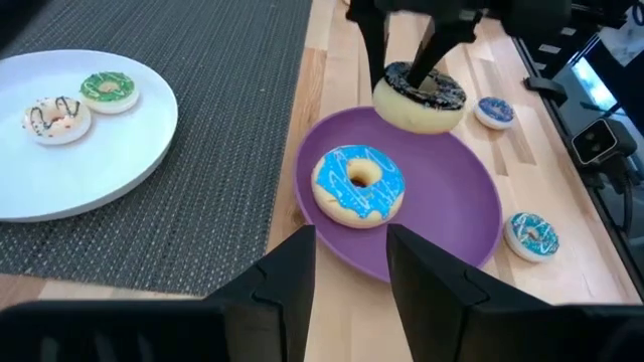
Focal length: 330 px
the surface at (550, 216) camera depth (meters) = 0.340
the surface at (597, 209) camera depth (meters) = 0.357
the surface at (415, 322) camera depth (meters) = 0.081
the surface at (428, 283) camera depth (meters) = 0.072
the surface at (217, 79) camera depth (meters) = 0.372
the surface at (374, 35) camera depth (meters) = 0.239
